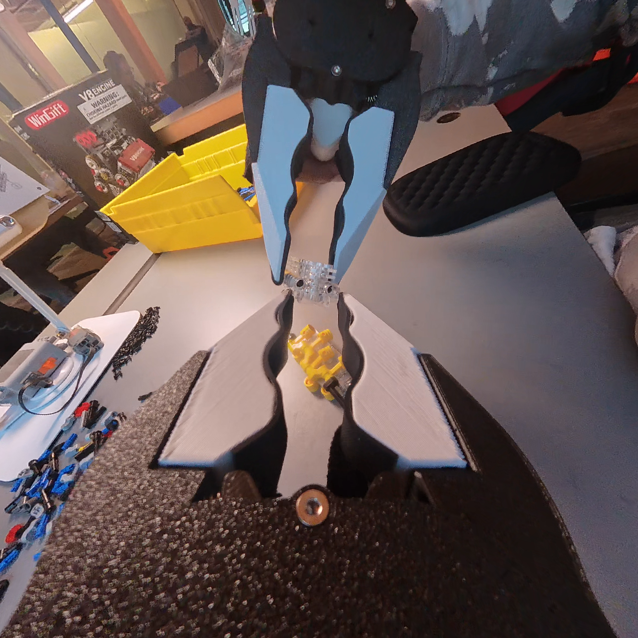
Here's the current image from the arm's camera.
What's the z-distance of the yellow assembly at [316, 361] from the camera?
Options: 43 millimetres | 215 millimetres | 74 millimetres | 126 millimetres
215 millimetres
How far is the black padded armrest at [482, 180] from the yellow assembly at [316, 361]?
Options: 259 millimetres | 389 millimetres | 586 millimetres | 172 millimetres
259 millimetres
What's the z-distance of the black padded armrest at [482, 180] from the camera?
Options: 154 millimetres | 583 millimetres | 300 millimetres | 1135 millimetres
300 millimetres
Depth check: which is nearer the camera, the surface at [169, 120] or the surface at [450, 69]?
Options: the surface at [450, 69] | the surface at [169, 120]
the surface at [450, 69]
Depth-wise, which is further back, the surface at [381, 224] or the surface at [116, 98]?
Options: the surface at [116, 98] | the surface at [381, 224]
the surface at [116, 98]
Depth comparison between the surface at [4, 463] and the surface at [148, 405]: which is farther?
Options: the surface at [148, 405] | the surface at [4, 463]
the surface at [4, 463]
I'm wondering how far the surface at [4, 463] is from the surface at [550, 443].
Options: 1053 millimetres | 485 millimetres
485 millimetres
